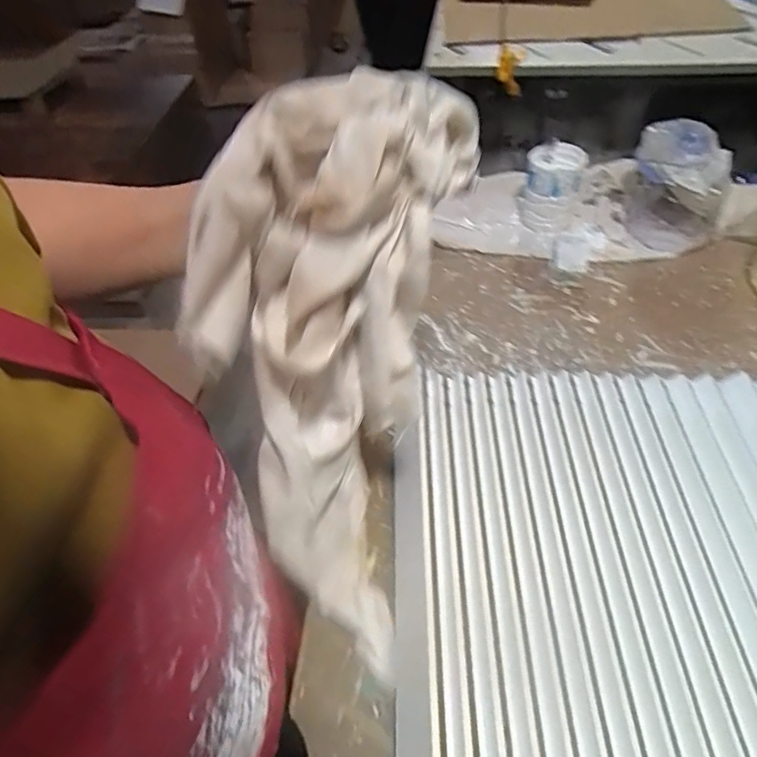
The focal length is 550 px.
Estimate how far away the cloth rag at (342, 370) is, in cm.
33.7
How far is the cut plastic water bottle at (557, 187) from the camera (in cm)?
68.4
